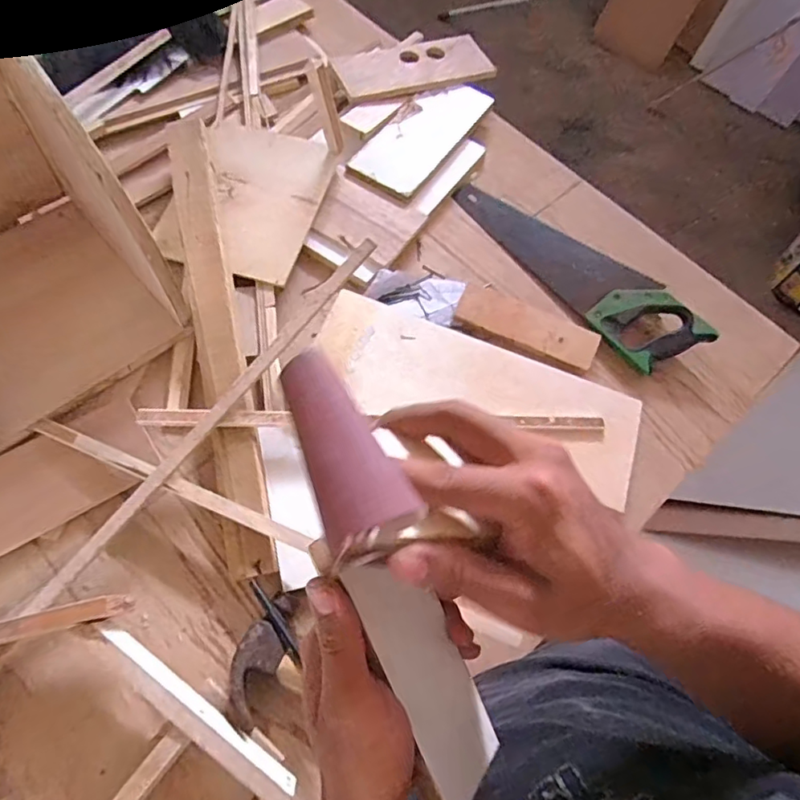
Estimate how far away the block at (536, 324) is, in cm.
80.1
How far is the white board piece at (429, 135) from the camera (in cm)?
93.1
